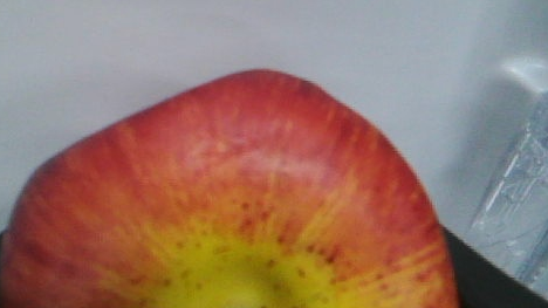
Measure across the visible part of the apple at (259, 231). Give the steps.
True span ≈ 6.0 cm
Endpoints: (7, 231), (438, 231)
Span in pixels = 438 - 7 = 431 px
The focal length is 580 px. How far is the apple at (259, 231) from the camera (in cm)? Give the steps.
Depth = focal length · true span / span in pixels = 580 · 6.0 / 431 = 8.1 cm
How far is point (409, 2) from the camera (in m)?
0.136
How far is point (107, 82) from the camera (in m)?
0.138
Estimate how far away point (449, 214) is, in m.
0.175
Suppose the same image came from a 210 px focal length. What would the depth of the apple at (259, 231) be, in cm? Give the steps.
Depth = focal length · true span / span in pixels = 210 · 6.0 / 431 = 2.9 cm
